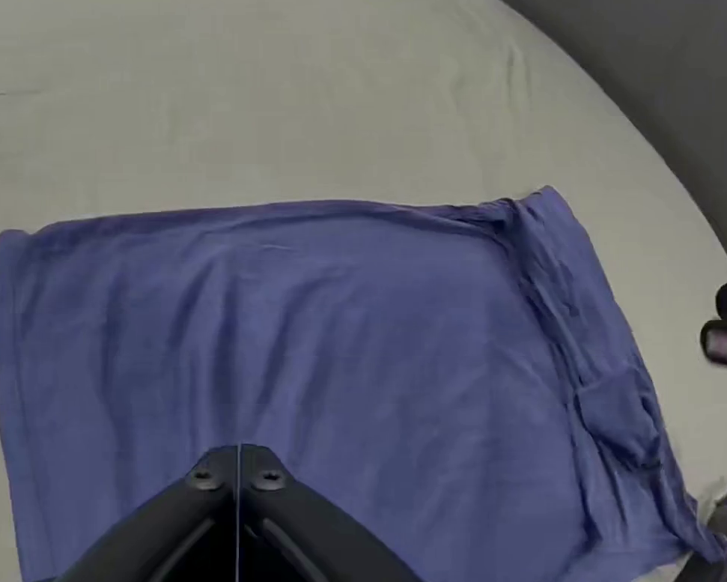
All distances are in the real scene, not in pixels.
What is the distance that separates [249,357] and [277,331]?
0.086 feet

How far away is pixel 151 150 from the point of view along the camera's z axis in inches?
11.93

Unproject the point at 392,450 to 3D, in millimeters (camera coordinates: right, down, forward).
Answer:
(21, 96, 252)

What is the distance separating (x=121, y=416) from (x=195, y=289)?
3.65 inches

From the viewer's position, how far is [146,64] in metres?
0.363

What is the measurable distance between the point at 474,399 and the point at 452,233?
0.492ft

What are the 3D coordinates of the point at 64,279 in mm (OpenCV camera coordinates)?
(-182, -5, 216)

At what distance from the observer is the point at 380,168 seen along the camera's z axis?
0.399 metres

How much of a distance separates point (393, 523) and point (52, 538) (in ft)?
0.601

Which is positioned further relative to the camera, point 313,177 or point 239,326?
point 313,177

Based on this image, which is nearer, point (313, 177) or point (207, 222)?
point (207, 222)

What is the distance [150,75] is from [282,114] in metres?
0.144

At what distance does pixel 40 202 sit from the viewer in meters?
0.237

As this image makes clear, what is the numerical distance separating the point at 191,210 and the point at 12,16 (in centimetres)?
43.1

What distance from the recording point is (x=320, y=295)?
0.290 meters

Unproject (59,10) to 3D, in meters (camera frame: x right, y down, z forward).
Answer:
(-0.369, -0.374, 0.370)

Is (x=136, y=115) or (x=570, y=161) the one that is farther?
(x=570, y=161)

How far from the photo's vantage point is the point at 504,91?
648 mm

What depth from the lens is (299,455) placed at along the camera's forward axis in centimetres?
22.7

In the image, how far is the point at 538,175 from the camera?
524 mm

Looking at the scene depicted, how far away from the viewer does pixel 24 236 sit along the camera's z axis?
0.217 meters

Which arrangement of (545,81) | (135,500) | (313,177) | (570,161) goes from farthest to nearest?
(545,81)
(570,161)
(313,177)
(135,500)

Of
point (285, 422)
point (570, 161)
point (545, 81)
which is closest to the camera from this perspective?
point (285, 422)
